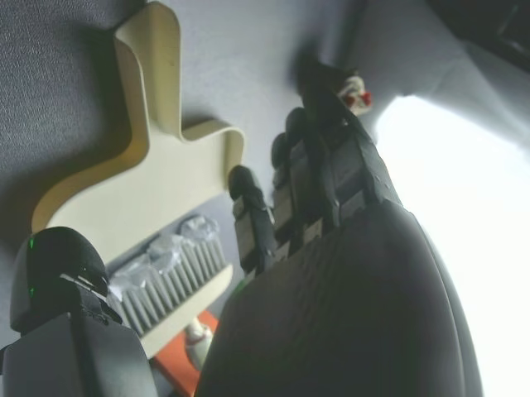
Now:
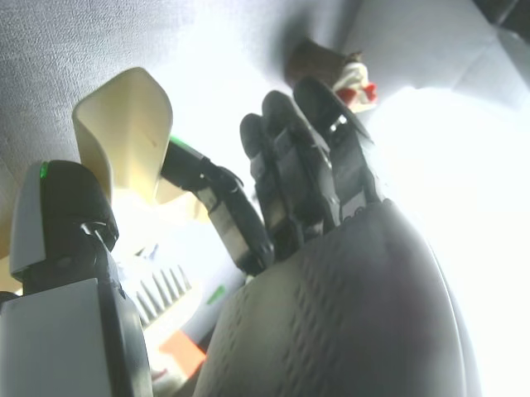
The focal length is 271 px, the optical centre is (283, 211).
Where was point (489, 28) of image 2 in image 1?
[458, 43]
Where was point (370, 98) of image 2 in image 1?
[366, 103]
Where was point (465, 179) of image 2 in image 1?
[452, 168]
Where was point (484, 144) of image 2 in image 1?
[463, 136]
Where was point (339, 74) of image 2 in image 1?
[341, 86]
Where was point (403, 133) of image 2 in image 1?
[397, 132]
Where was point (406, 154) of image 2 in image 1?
[400, 149]
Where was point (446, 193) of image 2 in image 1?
[437, 181]
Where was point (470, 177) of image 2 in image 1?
[455, 165]
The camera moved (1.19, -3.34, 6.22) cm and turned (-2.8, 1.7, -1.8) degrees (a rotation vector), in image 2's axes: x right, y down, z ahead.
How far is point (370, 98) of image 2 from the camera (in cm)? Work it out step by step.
Match in image 1: (366, 103)
Lens distortion: small
With the camera's turn undone = (366, 103) rotated by (2.8, -1.7, 1.8) degrees = (362, 91)
Disparity in x = 362 - 370 = -8 px, too small to triangulate
Estimated depth ≈ 24.1 cm
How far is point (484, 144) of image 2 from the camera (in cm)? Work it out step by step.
Match in image 1: (463, 136)
Lens distortion: small
With the camera's turn undone = (463, 136) rotated by (2.8, -1.7, 1.8) degrees = (457, 129)
Disparity in x = 457 - 484 = -27 px
Pixels from centre = 457 - 283 = 174 px
Depth = (focal length * move right - pixels from centre * move ahead) / disparity = (271 * 1.19 - 174 * 6.22) / (-27) = (322.49 - 1082.28) / (-27) = -759.79 / (-27) = 28.1 cm
